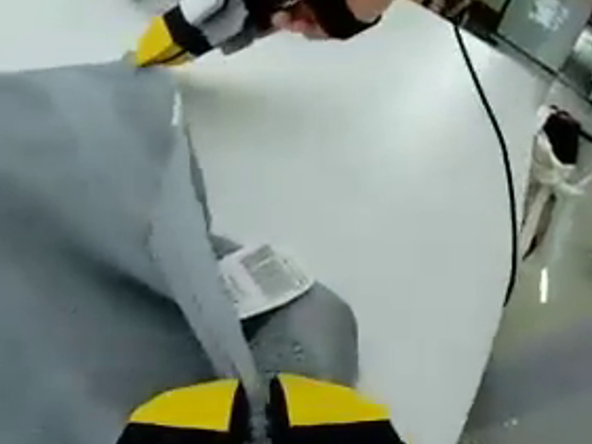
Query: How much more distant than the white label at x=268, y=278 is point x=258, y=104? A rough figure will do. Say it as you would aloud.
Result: Sixteen centimetres.
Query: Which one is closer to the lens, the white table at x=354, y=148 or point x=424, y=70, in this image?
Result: The white table at x=354, y=148.
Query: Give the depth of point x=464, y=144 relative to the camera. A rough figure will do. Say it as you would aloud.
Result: Fifty-one centimetres.
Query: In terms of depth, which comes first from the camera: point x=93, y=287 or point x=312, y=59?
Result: Point x=93, y=287.
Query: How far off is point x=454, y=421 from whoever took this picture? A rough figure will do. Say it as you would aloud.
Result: Twenty-one centimetres.
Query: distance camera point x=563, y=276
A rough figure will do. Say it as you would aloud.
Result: Two hundred five centimetres.
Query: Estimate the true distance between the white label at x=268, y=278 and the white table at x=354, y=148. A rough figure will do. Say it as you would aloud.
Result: Twenty centimetres.
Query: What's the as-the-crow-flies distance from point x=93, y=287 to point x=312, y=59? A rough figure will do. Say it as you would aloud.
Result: Forty-two centimetres.
